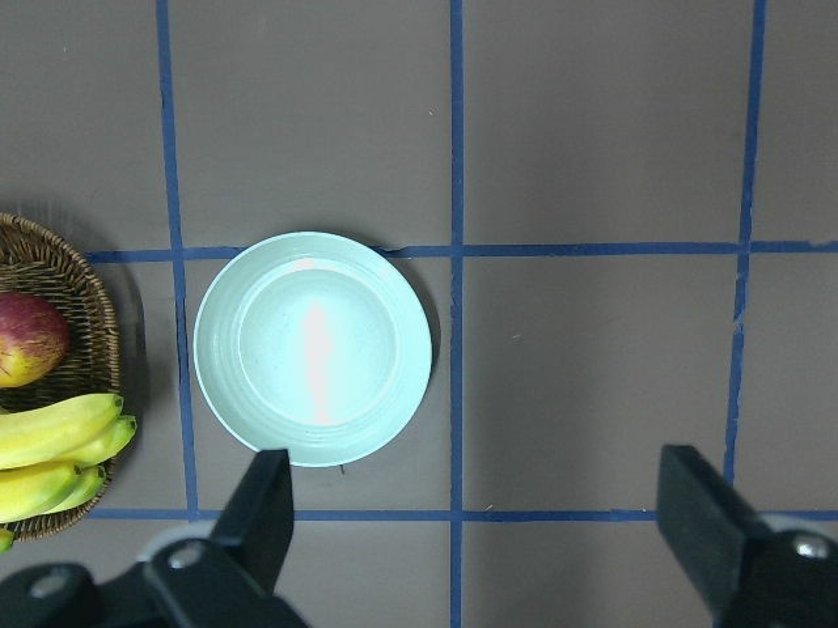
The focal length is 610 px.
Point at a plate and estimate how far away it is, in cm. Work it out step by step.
Location: (312, 334)
Edge pixels: (194, 349), (430, 349)
Apparent span = 430 - 194 = 236 px
Physical span ≈ 19.7 cm
Depth = focal length * physical span / apparent span = 610 * 19.7 / 236 = 50.9 cm
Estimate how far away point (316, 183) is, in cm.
51.0
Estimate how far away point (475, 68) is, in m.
0.49
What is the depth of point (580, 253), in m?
0.51
